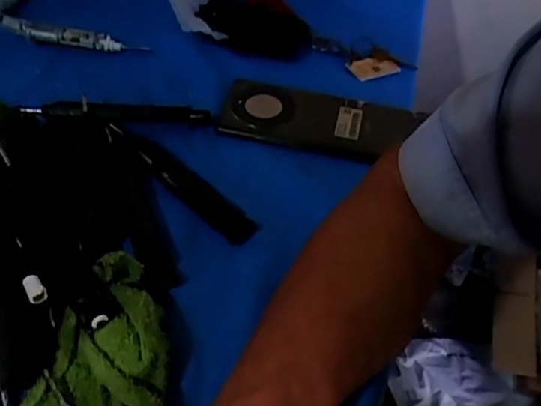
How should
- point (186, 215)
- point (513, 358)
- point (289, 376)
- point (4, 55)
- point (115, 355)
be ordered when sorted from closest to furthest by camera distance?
point (289, 376) → point (115, 355) → point (186, 215) → point (4, 55) → point (513, 358)

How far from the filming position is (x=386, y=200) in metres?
0.338

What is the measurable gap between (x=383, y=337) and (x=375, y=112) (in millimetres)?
236

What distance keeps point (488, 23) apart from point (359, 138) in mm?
496

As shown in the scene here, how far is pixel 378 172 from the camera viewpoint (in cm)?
35.0

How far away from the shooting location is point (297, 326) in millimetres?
276

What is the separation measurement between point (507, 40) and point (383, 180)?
608 millimetres

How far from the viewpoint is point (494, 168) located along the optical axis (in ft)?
0.929

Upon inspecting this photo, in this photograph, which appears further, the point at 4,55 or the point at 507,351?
the point at 507,351

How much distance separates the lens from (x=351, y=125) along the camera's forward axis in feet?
1.533

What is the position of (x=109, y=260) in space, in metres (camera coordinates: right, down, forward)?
(-0.098, 0.035, 0.331)

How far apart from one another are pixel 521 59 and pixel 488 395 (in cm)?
83.9

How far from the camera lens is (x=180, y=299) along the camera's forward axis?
351 millimetres

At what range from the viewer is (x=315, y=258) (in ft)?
1.032

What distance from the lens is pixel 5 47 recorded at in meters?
0.515

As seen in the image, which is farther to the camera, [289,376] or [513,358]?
[513,358]

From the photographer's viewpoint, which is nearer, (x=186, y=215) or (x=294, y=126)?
(x=186, y=215)

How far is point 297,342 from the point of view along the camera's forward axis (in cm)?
26.8

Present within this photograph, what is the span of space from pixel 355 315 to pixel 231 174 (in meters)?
0.180

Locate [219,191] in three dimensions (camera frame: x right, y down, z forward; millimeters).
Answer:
(-39, -9, 416)

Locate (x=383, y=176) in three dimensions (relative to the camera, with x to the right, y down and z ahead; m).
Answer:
(0.072, -0.017, 0.346)

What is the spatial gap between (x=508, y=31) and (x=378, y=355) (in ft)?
2.263

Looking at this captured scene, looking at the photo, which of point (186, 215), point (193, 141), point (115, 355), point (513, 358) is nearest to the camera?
point (115, 355)
